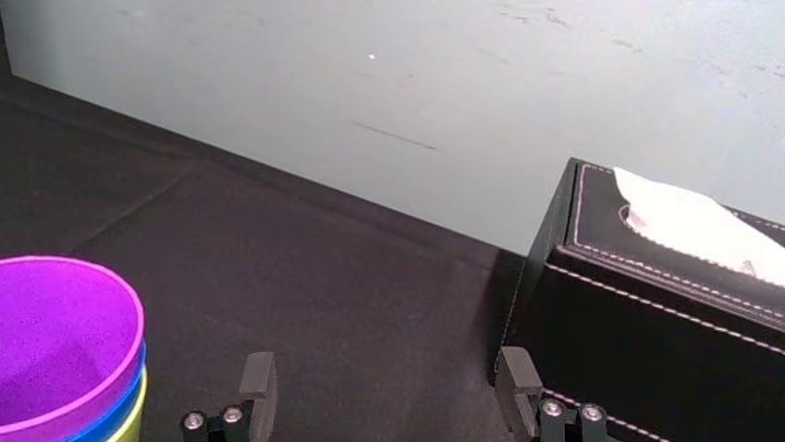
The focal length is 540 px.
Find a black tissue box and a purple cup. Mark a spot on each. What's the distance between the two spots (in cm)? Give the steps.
Black tissue box: pixel (635, 326), depth ≈ 25.0 cm
Purple cup: pixel (26, 342), depth ≈ 17.5 cm
Gap across the image ≈ 23.9 cm
Depth gap = 25.0 − 17.5 = 7.5 cm
Distance = √(gap across the image² + depth gap²) = √(23.9² + 7.5²) = 25.0 cm
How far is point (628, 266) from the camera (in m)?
0.244
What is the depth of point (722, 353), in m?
0.239
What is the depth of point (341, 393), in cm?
27.9
